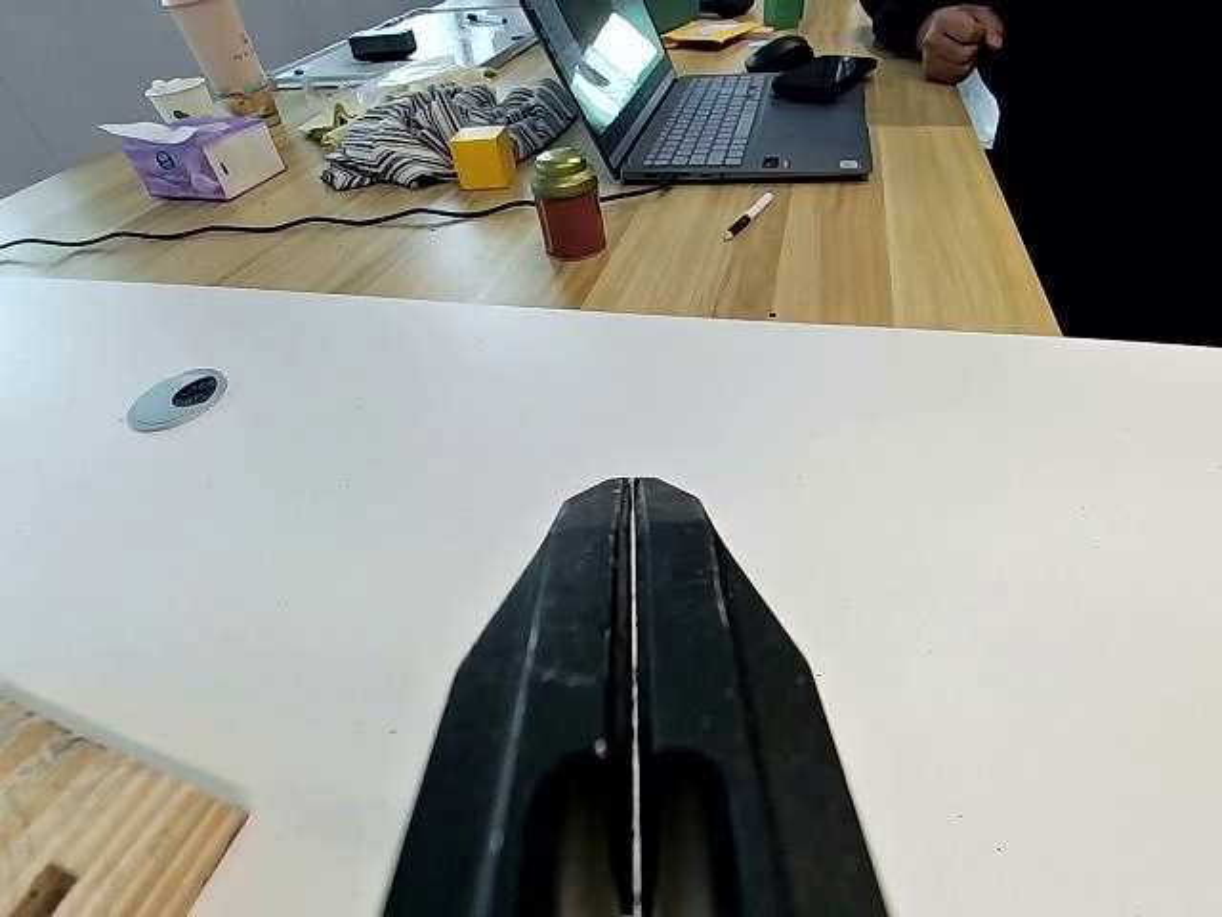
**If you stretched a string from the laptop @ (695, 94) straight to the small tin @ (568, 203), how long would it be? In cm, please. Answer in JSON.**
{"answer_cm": 40.7}

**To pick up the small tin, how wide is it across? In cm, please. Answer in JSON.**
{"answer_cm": 5.2}

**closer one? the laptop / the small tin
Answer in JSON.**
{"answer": "small tin"}

